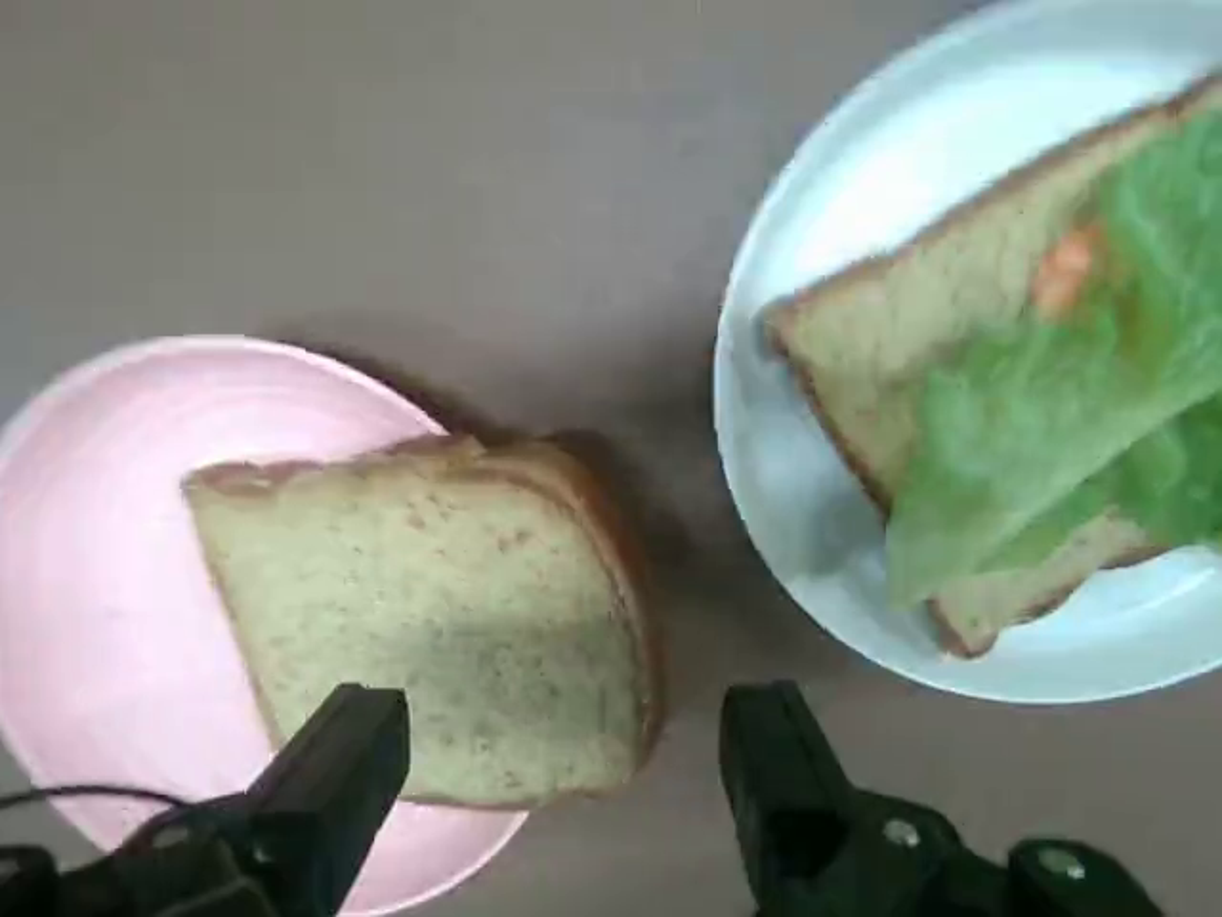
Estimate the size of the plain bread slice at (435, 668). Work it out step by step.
Physical size ≈ 10.7 cm
Edges: (403, 441), (454, 803)
Size in pixels = sqrt((454 - 403)^2 + (803 - 441)^2) = 366 px
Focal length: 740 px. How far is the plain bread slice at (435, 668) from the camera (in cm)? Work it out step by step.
Depth = focal length * physical size / size in pixels = 740 * 10.7 / 366 = 21.6 cm
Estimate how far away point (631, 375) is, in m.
0.23
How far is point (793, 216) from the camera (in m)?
0.20
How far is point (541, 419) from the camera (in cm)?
23.2
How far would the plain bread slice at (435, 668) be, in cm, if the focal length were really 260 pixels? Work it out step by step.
Depth = focal length * physical size / size in pixels = 260 * 10.7 / 366 = 7.6 cm
